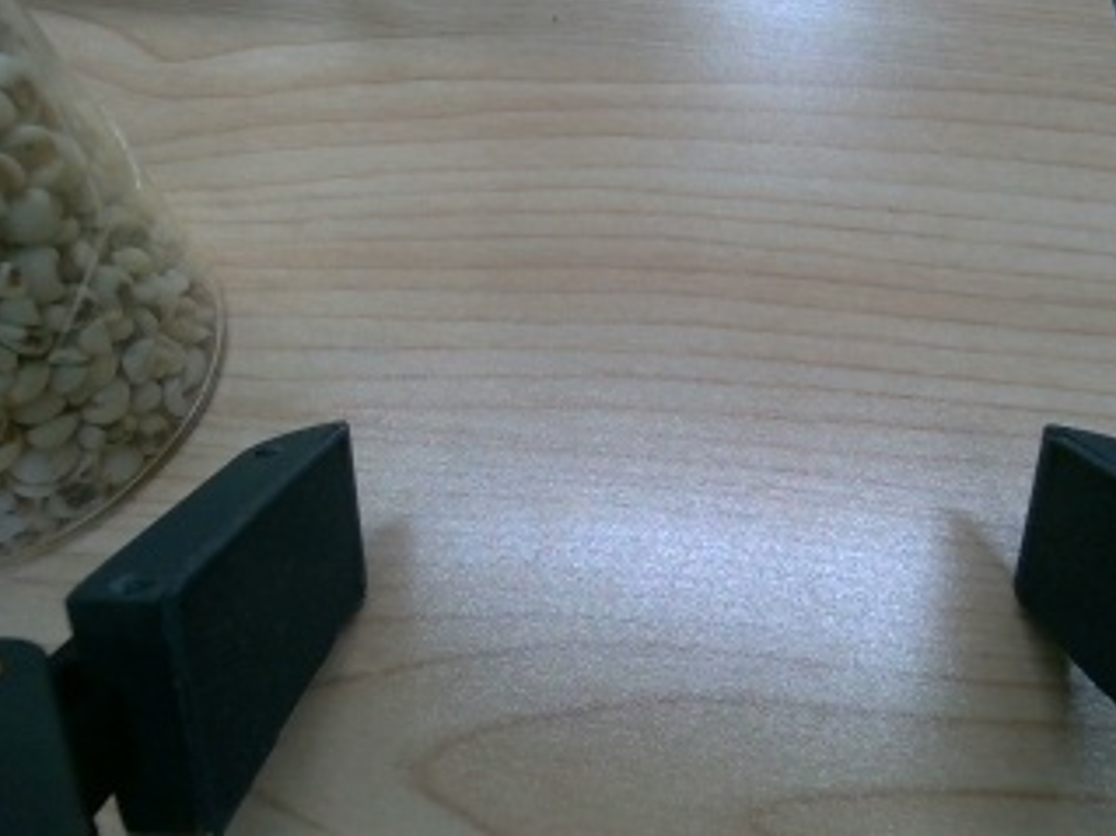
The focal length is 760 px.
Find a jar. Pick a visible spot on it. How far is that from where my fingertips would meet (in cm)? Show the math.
Where the fingertips would meet: at (680, 473), depth ≈ 11.2 cm
Jar: at (54, 320), depth ≈ 8.5 cm
Forward = object depth - fingertip depth = 8.5 - 11.2 = -2.7 cm
Right of the fingertips ≈ -7.3 cm
Down from the fingertips ≈ -1.9 cm
Total distance = √(forward² + right² + down²) = √((-2.7)² + (-7.3)² + (-1.9)²) = 8.0 cm
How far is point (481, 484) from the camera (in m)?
0.11
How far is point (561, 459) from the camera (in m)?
0.11
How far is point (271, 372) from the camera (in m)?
0.12
